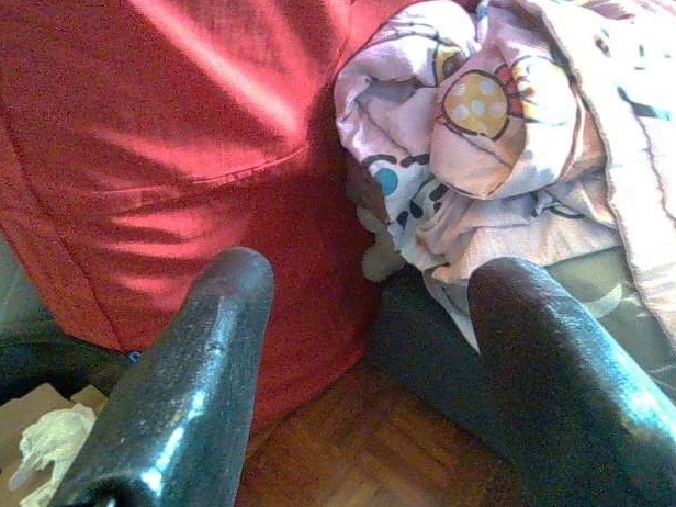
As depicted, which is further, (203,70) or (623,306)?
(623,306)

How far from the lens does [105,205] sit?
0.313 m

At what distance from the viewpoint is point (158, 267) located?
0.386m

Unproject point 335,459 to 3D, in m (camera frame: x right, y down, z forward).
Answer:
(-0.005, 0.307, 0.657)

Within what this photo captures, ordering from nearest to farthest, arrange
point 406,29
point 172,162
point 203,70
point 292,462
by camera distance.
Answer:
1. point 203,70
2. point 172,162
3. point 406,29
4. point 292,462

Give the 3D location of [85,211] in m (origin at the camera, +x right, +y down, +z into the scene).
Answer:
(-0.179, -0.030, 0.309)

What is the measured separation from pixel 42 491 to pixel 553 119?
0.634 m

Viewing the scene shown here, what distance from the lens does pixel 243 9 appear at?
27.0cm

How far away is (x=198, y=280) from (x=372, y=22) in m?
0.423

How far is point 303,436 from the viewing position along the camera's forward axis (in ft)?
2.225

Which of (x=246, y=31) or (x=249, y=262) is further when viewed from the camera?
(x=246, y=31)

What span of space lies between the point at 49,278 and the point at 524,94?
1.378 ft

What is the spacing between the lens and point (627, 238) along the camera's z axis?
0.380 metres

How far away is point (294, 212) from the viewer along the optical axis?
0.484 m

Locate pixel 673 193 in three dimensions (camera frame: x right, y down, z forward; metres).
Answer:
(0.295, -0.053, 0.384)

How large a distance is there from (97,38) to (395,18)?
329mm

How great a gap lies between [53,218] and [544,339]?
13.17 inches

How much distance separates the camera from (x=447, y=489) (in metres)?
0.637

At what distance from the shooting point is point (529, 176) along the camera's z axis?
0.360m

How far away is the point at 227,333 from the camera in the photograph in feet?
0.219

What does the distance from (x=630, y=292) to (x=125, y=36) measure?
0.429m

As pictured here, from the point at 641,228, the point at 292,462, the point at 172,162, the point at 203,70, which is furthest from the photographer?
the point at 292,462

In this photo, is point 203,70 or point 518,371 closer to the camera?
point 518,371
